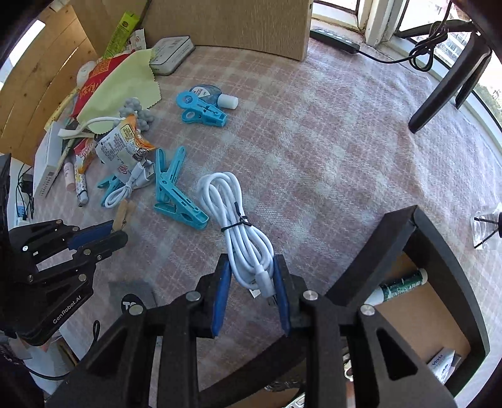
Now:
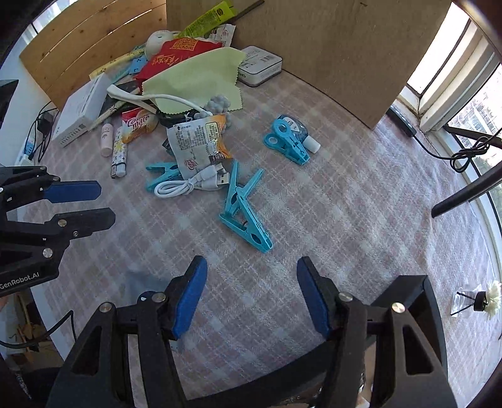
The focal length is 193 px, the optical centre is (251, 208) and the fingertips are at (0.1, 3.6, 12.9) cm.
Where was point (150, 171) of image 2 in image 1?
[103, 189]
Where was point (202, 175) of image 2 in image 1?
[133, 175]
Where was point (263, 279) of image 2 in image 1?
[211, 257]
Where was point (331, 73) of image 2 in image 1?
[237, 27]
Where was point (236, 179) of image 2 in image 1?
[162, 166]
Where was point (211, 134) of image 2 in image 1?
[126, 136]
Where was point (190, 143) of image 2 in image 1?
[114, 152]
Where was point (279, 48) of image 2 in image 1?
[184, 28]
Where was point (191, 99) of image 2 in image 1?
[114, 113]
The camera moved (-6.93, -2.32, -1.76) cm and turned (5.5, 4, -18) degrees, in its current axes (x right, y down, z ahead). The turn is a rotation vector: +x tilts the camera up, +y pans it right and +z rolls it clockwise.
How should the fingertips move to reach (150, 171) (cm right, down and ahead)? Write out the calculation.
Same point in image 1: (103, 189)
Lens distortion: too large to triangulate
Estimated depth ≈ 20.2 cm
Right of the camera ≈ -11.9 cm
Down from the camera ≈ -4.4 cm
Offset = (right, down, depth) - fingertips = (-11.9, -4.4, 20.2) - (0.1, 3.6, 12.9) = (-12.0, -8.0, 7.3) cm
Is that point where the fingertips would close? no
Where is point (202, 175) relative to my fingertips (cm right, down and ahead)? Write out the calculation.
Same point in image 1: (133, 175)
Lens distortion: too large to triangulate
Estimated depth ≈ 17.6 cm
Right of the camera ≈ -4.7 cm
Down from the camera ≈ -3.2 cm
Offset = (right, down, depth) - fingertips = (-4.7, -3.2, 17.6) - (0.1, 3.6, 12.9) = (-4.8, -6.8, 4.7) cm
Is that point where the fingertips would close? no
